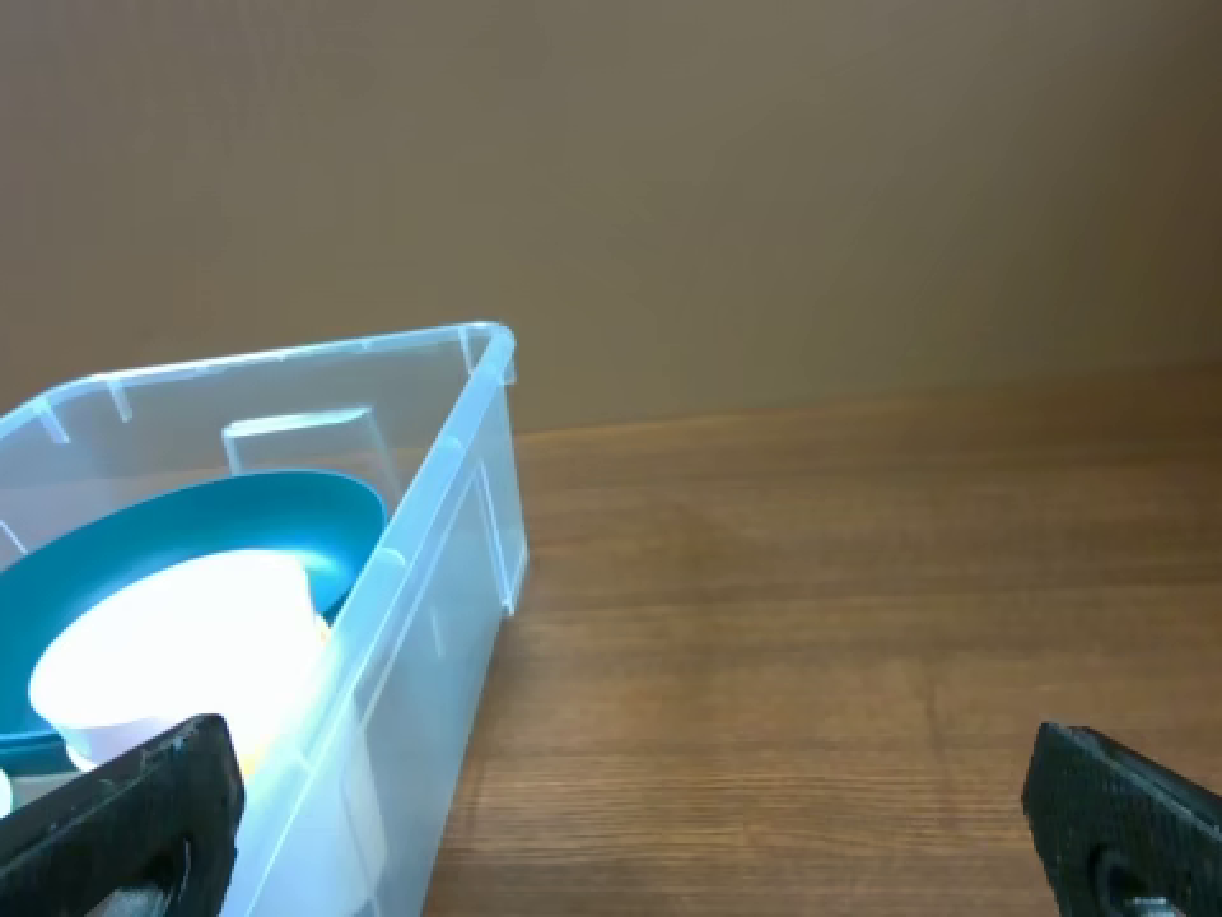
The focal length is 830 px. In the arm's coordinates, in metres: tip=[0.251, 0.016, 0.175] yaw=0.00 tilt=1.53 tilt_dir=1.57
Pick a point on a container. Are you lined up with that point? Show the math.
Container: pixel (383, 408)
Spot straight below the gripper: below the picture
Gap right in the picture: about -0.171 m
Gap up in the picture: about 0.363 m
Picture right, in the arm's axes = (cos(yaw), sin(yaw)) = (cos(0.00), sin(0.00)) = (1.000, 0.000)
Picture up, in the arm's axes = (-sin(yaw), cos(yaw)) = (0.000, 1.000)
Move = gap right * picture right + gap up * picture up = -0.171 * (1.000, 0.000) + 0.363 * (0.000, 1.000) = (-0.171, 0.363) m
New position = tip + move = (0.251, 0.016) + (-0.171, 0.363) = (0.080, 0.379) m
Length of the move = sqrt((-0.171)^2 + 0.363^2) = 0.401 m
Lined up (within 0.02 m)? 0.401 >= 0.02, so no
